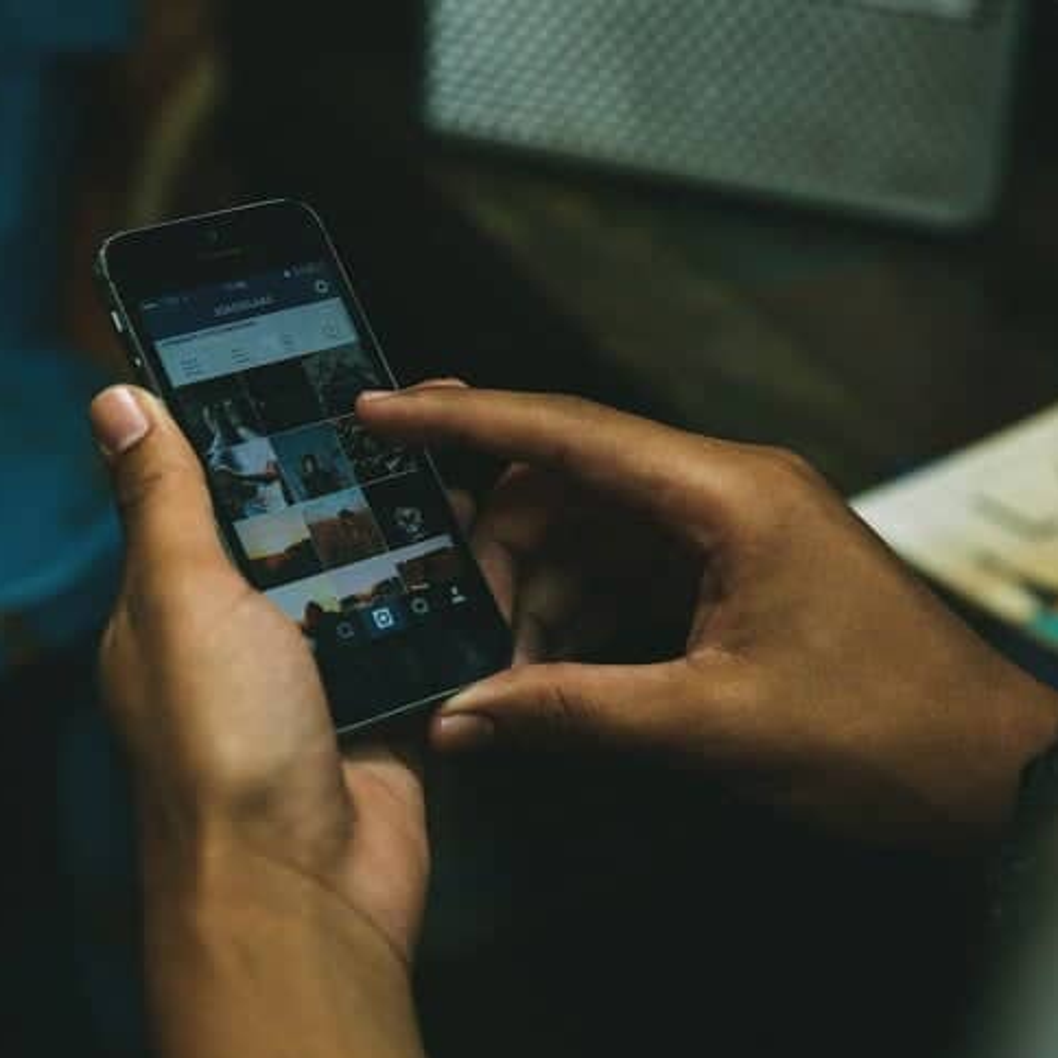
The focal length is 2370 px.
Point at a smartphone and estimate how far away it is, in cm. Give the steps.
Location: (307, 451)
Endpoints: (180, 224), (438, 700)
Span in the image = √((438 − 180)² + (700 − 224)²) = 541 px
Physical span ≈ 12.0 cm
Distance from the camera = focal length × physical span ÷ span in the image = 2370 × 12.0 ÷ 541 = 52.6 cm
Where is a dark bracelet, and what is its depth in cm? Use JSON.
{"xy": [1056, 790], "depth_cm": 50.6}
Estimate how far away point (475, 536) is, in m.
0.553
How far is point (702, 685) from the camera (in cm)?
52.9
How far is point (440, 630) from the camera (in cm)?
54.1
